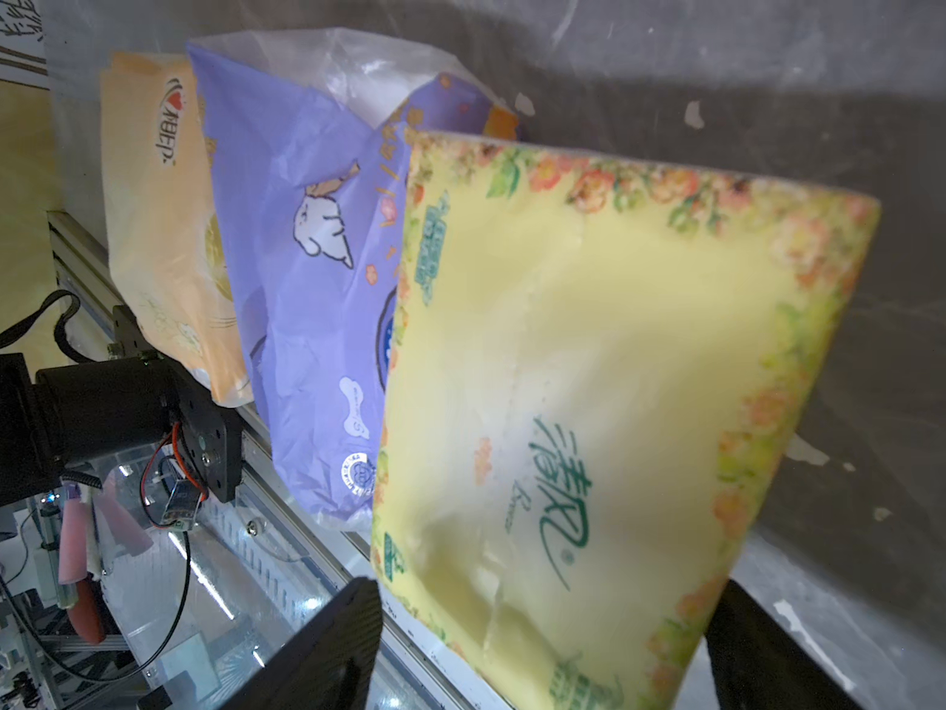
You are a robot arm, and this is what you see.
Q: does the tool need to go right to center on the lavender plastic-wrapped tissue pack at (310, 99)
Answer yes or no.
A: No.
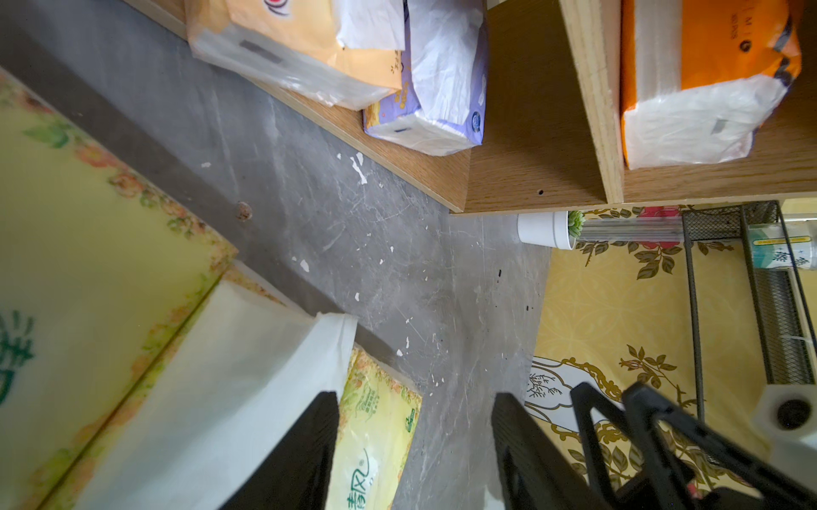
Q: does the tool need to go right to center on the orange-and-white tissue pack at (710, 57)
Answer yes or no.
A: Yes.
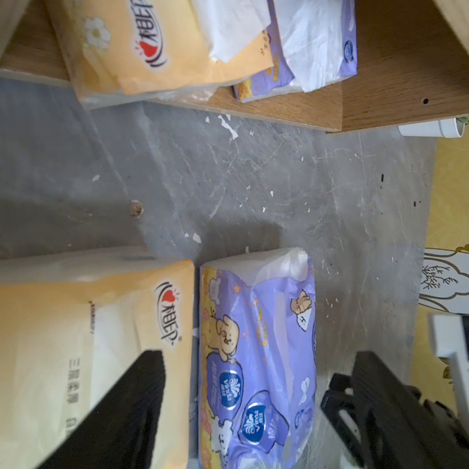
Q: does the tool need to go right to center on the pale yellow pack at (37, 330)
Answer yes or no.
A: No.
